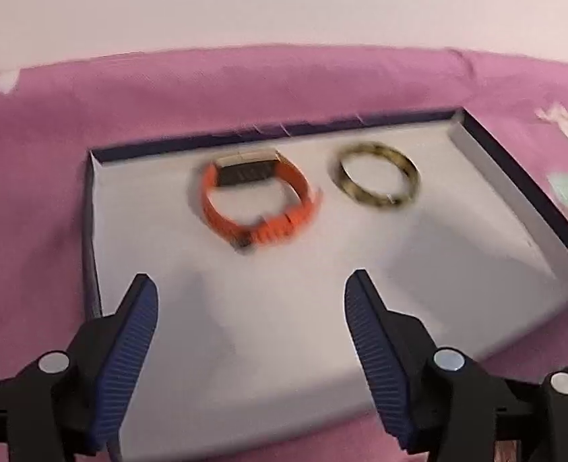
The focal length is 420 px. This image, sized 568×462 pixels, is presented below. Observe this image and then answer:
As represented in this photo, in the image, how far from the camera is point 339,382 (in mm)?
193

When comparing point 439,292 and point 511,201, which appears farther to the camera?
point 511,201

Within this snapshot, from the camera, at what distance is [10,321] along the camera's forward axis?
0.184m

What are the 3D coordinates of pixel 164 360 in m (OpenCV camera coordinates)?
(-0.056, 0.064, 0.187)

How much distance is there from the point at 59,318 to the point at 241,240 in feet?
0.358

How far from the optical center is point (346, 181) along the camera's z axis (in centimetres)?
27.7

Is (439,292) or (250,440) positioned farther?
(439,292)

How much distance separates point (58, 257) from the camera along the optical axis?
0.215 m

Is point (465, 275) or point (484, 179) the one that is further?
point (484, 179)

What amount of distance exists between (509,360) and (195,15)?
1.075 ft

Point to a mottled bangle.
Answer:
(375, 175)

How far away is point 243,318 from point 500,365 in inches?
5.83

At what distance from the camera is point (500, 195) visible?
0.301m

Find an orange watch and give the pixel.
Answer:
[257,199]

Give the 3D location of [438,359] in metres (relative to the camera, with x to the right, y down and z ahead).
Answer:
(0.033, 0.028, 0.081)

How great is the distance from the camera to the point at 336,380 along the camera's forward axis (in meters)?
0.194

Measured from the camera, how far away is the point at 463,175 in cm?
31.2

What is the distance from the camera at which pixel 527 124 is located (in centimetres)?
38.3

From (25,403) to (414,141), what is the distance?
12.68 inches
